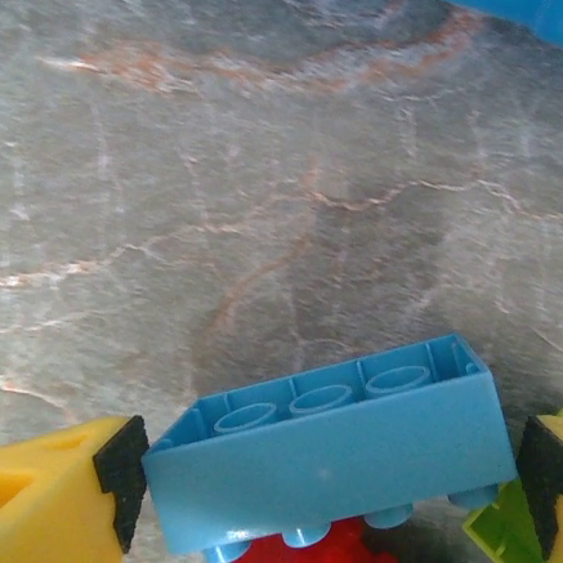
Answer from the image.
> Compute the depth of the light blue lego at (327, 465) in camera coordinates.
8.4 cm.
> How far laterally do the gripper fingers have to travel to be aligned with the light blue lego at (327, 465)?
0.1 cm to the left, approximately.
